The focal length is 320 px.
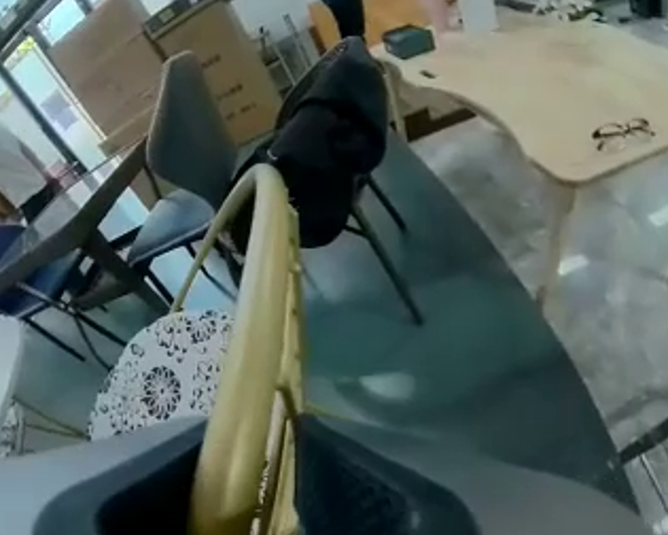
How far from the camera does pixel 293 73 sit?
10.149 feet

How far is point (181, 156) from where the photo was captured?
0.678m

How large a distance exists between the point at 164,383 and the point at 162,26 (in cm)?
258.9

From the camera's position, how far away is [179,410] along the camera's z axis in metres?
0.353

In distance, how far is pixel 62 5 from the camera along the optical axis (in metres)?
2.185

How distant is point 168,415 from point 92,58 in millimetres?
2809

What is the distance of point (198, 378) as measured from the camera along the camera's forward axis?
366mm

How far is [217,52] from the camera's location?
2055 millimetres

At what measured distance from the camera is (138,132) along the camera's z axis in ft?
7.041

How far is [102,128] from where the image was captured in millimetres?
2119

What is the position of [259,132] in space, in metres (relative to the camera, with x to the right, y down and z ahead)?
(-0.594, -1.139, 2.522)

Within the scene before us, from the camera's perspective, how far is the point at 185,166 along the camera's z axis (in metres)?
0.692

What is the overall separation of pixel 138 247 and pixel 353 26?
270.2 centimetres

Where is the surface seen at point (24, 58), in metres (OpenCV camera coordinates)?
(-3.578, -2.618, 2.337)

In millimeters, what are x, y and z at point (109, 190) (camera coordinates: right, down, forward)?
(-647, -234, 777)
